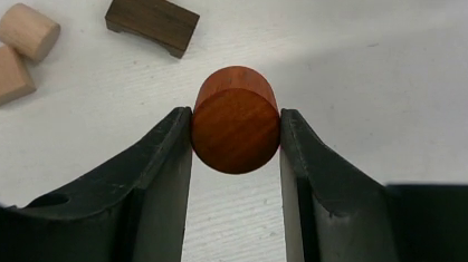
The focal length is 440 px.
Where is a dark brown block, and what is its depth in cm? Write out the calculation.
Location: (141, 13)
Edges: (112, 3), (190, 38)
Span in pixels = √((190 − 112)² + (38 − 3)²) = 85 px
Real span ≈ 5.9 cm
Distance = focal length × real span / span in pixels = 440 × 5.9 / 85 = 30.5 cm
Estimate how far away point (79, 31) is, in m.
0.318
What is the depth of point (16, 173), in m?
0.292
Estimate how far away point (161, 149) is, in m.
0.107
